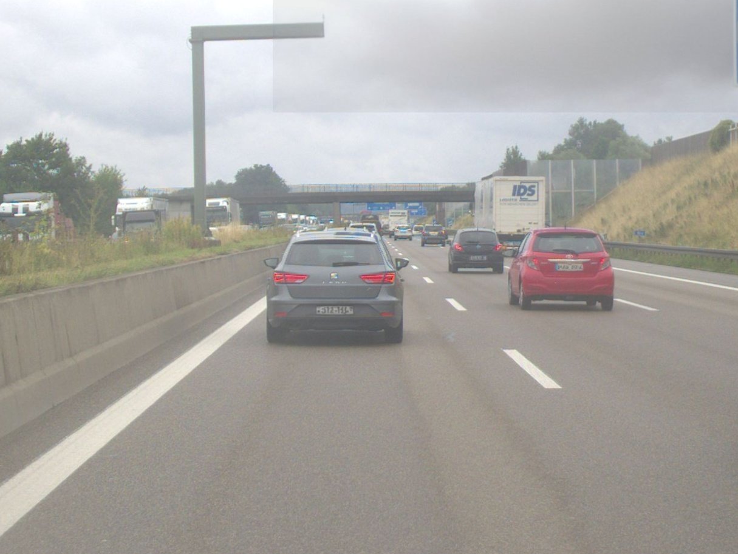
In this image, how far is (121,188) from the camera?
35654 millimetres

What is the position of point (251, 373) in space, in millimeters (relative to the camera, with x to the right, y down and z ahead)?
(-1195, 973, 21137)

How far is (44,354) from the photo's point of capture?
16.1m

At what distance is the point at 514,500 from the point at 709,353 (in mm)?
13868

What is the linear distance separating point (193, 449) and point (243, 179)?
47208mm

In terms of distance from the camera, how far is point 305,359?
23417 mm

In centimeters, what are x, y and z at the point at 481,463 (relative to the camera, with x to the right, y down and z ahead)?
(73, 120, 1349)

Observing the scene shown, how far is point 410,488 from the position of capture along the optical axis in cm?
1215

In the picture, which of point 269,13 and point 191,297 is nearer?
point 191,297

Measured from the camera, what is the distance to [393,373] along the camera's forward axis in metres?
21.3

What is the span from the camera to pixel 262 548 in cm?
990

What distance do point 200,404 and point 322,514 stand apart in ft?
21.5

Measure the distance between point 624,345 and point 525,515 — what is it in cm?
1546

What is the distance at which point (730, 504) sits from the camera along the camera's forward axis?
453 inches

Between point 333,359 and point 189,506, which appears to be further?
point 333,359

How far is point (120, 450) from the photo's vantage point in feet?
45.8

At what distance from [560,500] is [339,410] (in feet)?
18.4

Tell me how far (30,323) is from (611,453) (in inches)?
182

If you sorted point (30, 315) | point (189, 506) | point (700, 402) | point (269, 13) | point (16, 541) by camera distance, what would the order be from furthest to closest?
1. point (269, 13)
2. point (700, 402)
3. point (30, 315)
4. point (189, 506)
5. point (16, 541)

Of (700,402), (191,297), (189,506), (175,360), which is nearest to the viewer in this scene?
(189,506)

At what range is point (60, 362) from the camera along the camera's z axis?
16829 mm

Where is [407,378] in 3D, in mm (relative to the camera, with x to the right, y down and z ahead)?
(372, 987, 20374)

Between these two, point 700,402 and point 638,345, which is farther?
point 638,345
